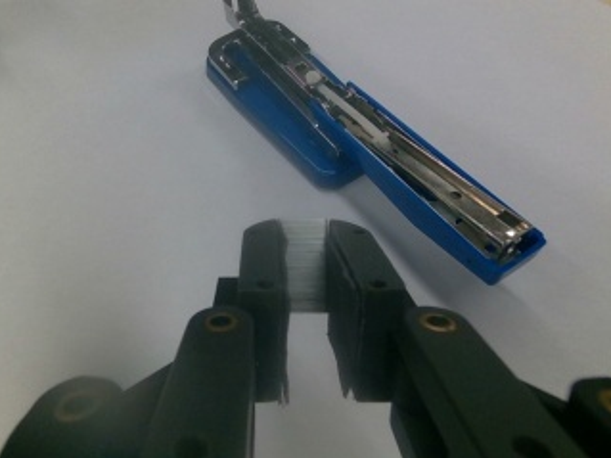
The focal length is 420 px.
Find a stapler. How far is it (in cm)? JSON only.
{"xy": [341, 135], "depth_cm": 19.0}
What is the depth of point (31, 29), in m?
0.33
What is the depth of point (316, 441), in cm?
15.0
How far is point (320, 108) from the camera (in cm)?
19.8
